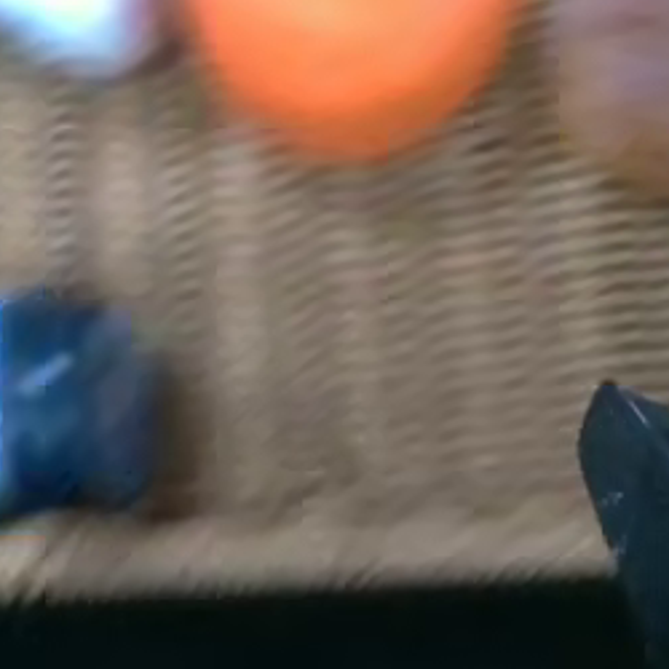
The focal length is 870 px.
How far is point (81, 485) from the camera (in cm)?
17.6
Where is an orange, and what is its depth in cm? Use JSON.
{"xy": [351, 46], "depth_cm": 17.1}
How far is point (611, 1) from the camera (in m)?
0.208
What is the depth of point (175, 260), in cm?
22.3
